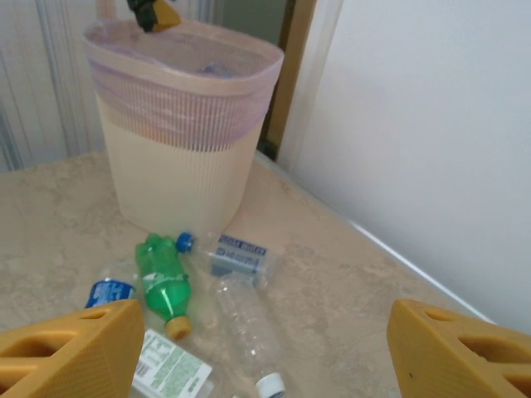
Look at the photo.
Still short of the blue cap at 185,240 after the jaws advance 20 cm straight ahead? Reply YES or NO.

YES

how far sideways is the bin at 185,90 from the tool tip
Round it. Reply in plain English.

10 cm to the left, roughly.

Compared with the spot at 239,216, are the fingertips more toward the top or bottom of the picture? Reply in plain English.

The fingertips are closer to the bottom edge than the spot at 239,216.

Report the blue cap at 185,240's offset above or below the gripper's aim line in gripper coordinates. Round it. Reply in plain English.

Move the gripper 22 cm down.

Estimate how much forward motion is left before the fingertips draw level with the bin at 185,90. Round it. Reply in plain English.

The bin at 185,90 is 33 cm ahead.

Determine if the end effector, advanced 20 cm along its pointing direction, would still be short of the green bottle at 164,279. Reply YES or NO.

YES

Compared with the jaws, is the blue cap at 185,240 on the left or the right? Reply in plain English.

Left for the blue cap at 185,240.

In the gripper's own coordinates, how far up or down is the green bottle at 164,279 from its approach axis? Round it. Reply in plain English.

The gripper should go 22 cm down.

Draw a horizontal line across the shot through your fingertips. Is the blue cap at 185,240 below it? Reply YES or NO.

NO.

